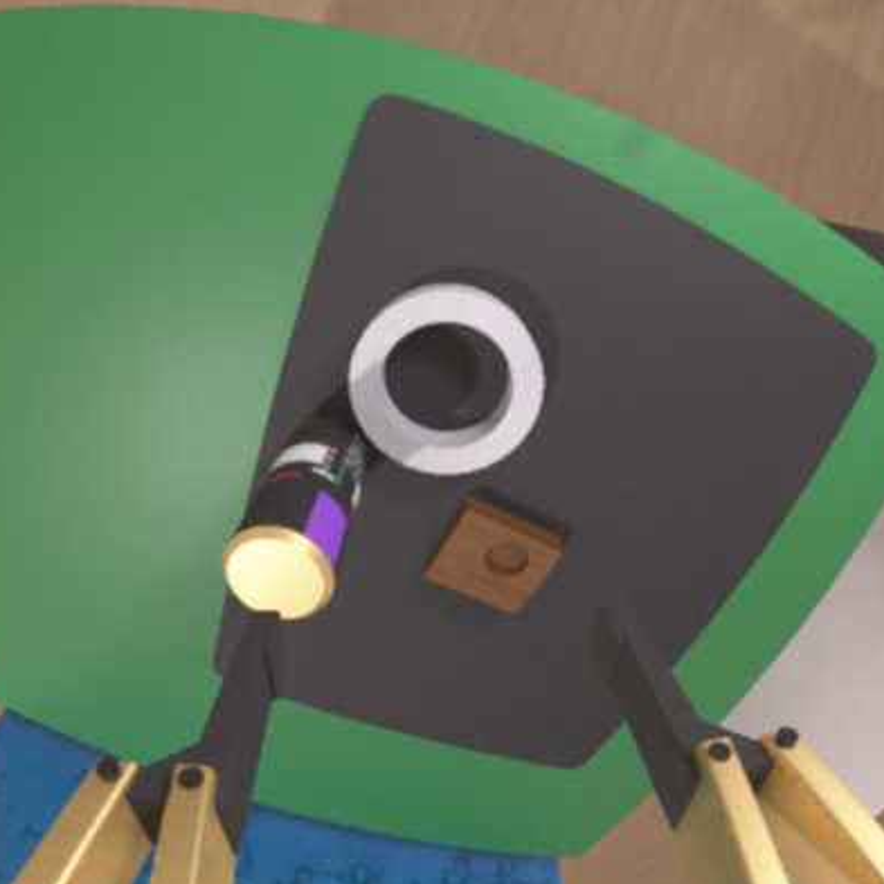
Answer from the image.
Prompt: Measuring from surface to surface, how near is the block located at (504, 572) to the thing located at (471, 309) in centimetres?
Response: 2.9 centimetres

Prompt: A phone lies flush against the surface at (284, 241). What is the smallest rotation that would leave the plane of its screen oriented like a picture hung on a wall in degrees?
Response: 90 deg

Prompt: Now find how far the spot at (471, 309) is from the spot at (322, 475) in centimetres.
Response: 11.8 centimetres

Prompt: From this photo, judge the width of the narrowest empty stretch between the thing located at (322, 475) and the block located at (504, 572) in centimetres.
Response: 6.7 centimetres

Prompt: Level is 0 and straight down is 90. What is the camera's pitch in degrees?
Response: 65 deg

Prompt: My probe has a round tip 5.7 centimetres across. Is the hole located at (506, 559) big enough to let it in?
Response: no

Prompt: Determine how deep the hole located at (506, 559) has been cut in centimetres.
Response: 0.8 centimetres

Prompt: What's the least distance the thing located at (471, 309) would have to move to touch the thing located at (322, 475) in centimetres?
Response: 1.1 centimetres

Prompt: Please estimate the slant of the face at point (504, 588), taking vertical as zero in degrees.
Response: 89 deg

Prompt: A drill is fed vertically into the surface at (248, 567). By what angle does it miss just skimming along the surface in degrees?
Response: 90 deg

